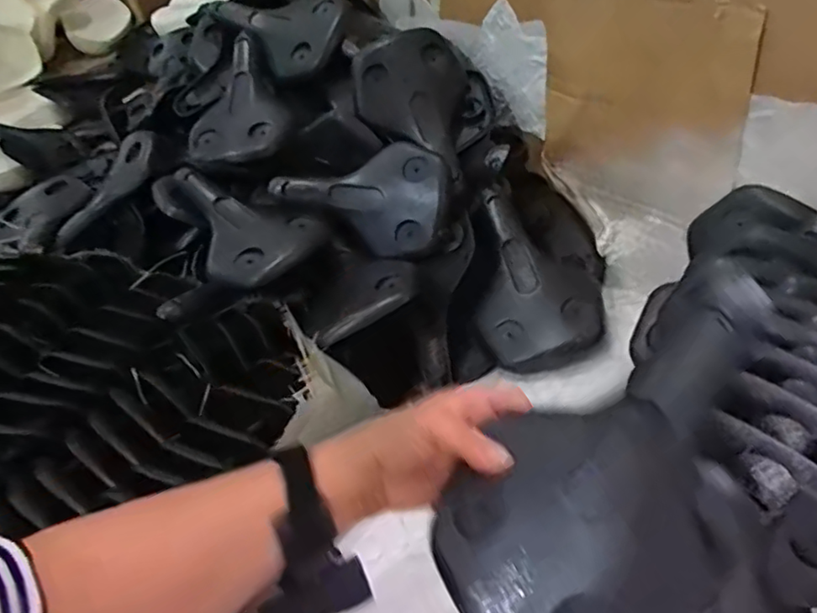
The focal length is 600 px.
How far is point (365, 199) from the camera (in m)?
0.818
